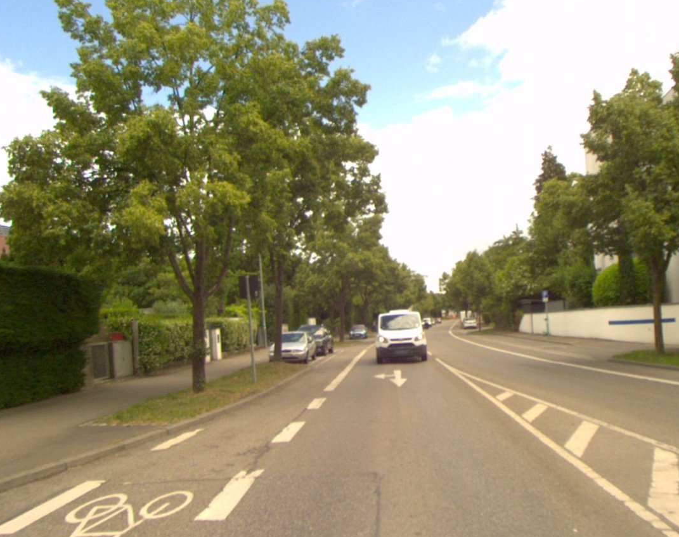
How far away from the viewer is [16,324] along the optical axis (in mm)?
11724

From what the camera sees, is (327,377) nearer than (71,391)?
No

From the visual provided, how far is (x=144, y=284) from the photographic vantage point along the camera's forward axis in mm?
62798

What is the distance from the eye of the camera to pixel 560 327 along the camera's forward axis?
118 ft

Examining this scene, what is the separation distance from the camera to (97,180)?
11716mm

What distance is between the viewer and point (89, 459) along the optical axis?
7.56 meters

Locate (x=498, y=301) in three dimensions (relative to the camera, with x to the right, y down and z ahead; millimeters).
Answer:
(16584, 3512, 58103)

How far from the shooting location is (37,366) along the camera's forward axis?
1298cm

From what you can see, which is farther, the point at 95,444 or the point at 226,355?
the point at 226,355

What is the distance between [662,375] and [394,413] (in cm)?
798

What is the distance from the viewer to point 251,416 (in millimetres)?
10942

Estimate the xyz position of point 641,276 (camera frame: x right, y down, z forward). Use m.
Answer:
(15.86, 0.45, 28.99)

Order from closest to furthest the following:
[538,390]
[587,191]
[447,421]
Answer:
[447,421] < [538,390] < [587,191]

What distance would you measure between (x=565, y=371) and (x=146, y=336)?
42.0 feet

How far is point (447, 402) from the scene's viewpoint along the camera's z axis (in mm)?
11150

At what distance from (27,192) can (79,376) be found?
18.0 feet

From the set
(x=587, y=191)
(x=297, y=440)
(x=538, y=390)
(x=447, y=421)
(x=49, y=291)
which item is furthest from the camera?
(x=587, y=191)

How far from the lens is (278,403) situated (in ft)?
40.9

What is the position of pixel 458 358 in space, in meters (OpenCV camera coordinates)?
(5.04, 3.77, 23.31)

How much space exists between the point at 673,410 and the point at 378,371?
1182 cm

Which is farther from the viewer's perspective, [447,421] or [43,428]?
[43,428]

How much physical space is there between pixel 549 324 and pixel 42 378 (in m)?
33.4

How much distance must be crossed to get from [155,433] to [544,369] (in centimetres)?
1202
